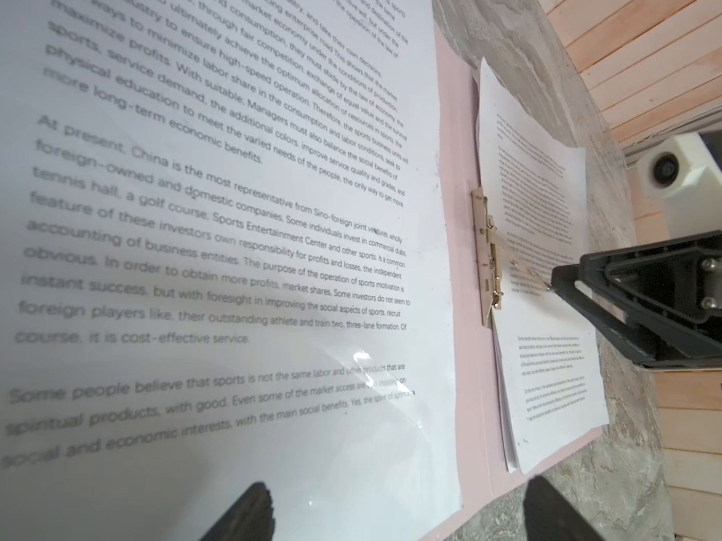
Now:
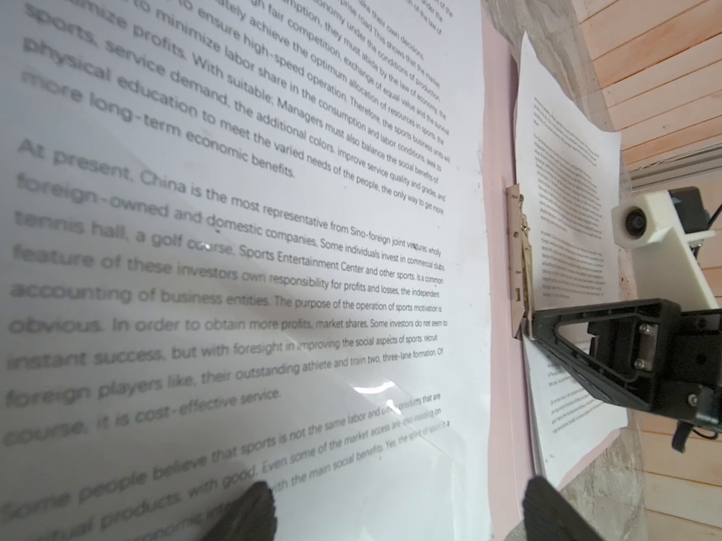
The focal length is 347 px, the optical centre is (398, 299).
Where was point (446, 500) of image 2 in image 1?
[413, 471]
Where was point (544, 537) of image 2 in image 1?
on the gripper
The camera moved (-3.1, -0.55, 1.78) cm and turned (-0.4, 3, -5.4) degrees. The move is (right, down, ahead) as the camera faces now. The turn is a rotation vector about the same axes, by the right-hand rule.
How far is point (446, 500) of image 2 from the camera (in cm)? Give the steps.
In image 1: (413, 471)
Lens distortion: small, but non-square pixels can throw off triangulation
Depth by eye ≈ 15.8 cm
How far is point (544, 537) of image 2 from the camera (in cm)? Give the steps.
In image 1: it moves with the camera, so can't triangulate
Depth by eye ≈ 8.1 cm
